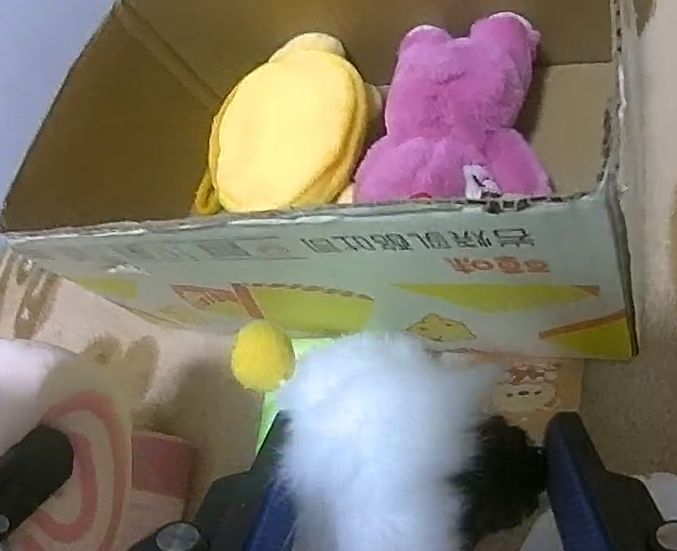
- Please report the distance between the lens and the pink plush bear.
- The depth is 20.3 centimeters.
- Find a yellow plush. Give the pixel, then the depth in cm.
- x=288, y=133, 24.9 centimeters
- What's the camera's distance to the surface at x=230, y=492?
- Somewhere near 9.3 centimeters.
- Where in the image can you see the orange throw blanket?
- I can't see the orange throw blanket here.
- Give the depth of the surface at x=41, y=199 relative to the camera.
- 24.7 centimeters.
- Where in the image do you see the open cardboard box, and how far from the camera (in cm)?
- x=336, y=256, 14.8 centimeters
